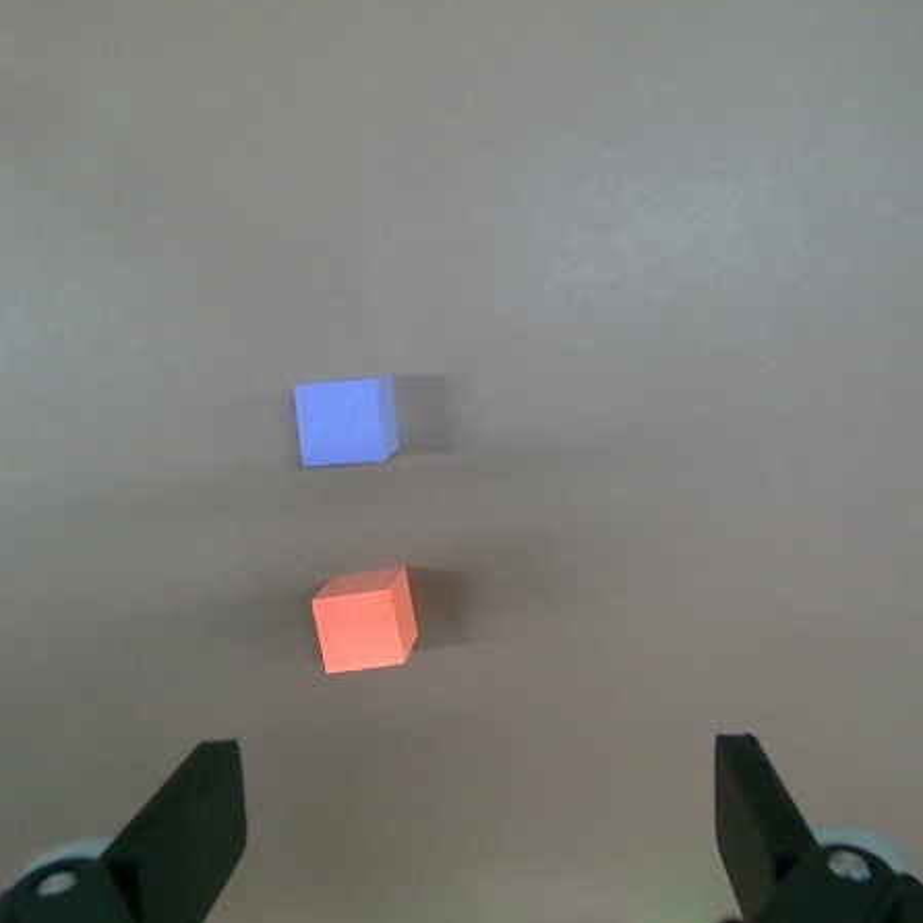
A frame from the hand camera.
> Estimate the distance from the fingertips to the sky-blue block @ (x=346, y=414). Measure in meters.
0.443
